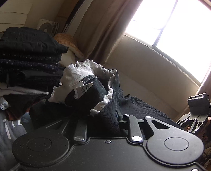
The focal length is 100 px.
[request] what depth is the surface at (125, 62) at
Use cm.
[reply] Maybe 108.0 centimetres.
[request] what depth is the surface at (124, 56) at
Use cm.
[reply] Maybe 106.5 centimetres.
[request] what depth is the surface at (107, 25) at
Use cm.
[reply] Maybe 78.2 centimetres.
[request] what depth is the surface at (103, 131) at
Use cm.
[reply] Maybe 9.3 centimetres.
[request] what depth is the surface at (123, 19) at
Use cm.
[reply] Maybe 70.9 centimetres.
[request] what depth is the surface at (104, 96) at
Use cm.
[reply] Maybe 10.2 centimetres.
